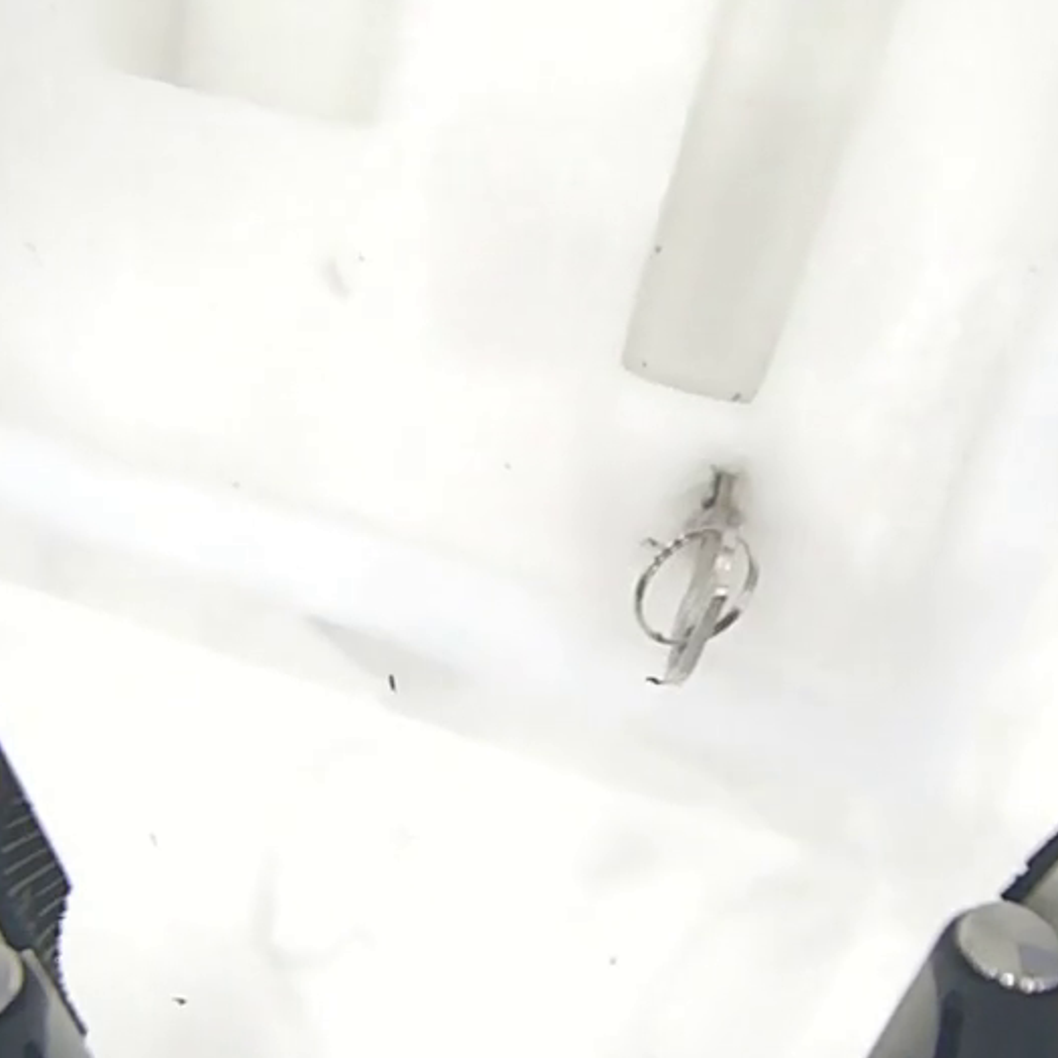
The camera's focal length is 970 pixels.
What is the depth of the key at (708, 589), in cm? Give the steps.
True span ≈ 1.9 cm
Endpoints: (654, 543), (740, 616)
Span in the image = √((740 − 654)² + (616 − 543)²) = 113 px
Distance from the camera = focal length × true span ÷ span in the image = 970 × 1.9 ÷ 113 = 16.3 cm
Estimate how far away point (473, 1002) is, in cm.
23.9
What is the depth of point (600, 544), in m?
0.16
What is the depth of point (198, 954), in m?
0.25
